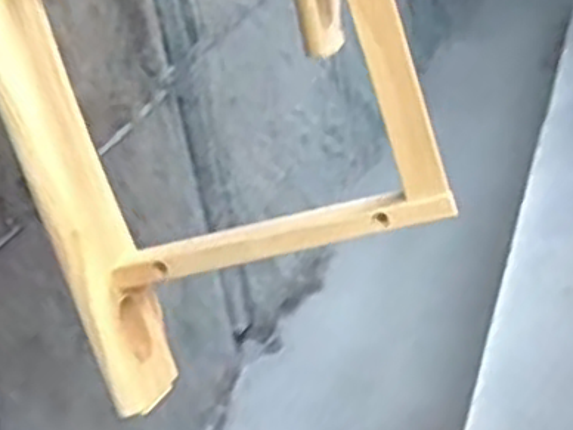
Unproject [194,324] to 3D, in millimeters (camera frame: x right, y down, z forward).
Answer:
(-260, 312, 2747)

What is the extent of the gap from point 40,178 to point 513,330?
4.845ft

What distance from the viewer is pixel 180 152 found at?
8.207 ft

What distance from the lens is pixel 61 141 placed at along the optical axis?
0.761m

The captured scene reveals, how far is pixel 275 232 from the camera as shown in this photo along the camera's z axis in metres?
0.737

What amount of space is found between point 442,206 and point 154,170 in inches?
72.08

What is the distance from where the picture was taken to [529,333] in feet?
6.581

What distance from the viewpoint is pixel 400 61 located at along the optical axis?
2.198 feet

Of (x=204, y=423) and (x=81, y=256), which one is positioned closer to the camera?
(x=81, y=256)

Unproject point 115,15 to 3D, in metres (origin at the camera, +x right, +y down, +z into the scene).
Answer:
(-0.381, -0.451, 2.137)

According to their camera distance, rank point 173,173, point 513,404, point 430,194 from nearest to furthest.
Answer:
point 430,194 → point 513,404 → point 173,173

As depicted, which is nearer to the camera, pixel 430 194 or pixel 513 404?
pixel 430 194

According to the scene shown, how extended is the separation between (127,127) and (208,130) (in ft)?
1.267

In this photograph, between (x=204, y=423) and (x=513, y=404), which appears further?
(x=204, y=423)

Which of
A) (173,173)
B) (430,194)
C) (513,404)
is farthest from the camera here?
(173,173)

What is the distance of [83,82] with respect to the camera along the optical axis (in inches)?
84.97

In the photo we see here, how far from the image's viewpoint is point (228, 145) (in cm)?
271.6

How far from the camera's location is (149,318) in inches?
32.25

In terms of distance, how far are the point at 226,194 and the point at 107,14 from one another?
2.399 ft

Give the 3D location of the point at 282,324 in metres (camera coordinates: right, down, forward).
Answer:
(-0.007, 0.341, 2.965)

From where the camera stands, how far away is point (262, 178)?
9.508ft

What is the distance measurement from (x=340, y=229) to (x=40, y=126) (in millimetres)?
245

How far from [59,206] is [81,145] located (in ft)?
0.190
